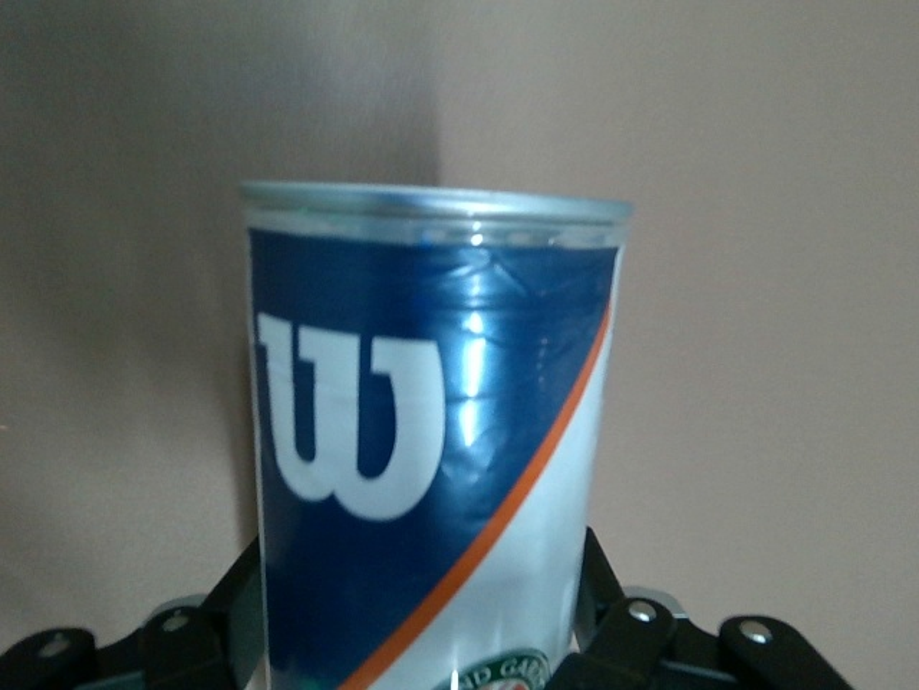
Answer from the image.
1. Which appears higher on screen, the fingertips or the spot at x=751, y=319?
the spot at x=751, y=319
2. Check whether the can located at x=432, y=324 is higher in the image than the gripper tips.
yes
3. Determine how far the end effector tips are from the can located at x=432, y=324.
about 9.4 cm
